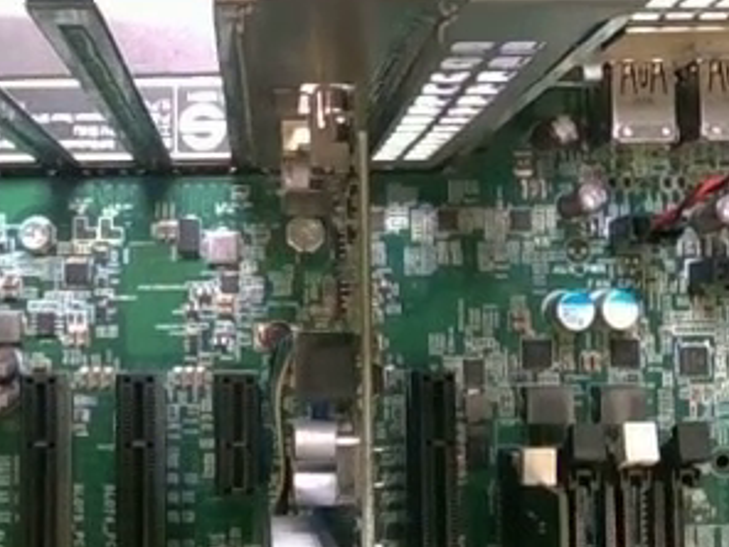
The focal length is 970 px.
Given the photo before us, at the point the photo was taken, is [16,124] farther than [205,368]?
No

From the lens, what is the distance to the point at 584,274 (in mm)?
219

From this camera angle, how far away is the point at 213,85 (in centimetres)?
21.2

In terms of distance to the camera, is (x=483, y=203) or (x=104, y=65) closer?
(x=104, y=65)

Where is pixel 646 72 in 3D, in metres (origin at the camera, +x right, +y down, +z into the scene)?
(0.057, -0.041, 0.207)

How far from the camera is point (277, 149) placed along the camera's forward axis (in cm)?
18.7

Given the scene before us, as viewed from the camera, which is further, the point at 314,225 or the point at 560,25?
the point at 314,225

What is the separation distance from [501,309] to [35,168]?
0.346ft

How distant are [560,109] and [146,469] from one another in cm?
11.7

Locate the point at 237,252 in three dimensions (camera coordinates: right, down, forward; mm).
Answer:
(-28, -5, 210)

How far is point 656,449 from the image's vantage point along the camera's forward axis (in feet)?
0.653

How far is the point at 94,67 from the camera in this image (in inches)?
5.07

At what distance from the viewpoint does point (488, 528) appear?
0.700ft

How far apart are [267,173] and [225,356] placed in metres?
0.041

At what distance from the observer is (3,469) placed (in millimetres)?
201

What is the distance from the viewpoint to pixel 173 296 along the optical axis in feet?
0.685

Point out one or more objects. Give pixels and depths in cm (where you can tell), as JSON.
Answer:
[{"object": "motherboard", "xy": [112, 291], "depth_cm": 20.7}, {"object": "gpu", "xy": [326, 390]}]

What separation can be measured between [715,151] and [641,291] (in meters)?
0.034
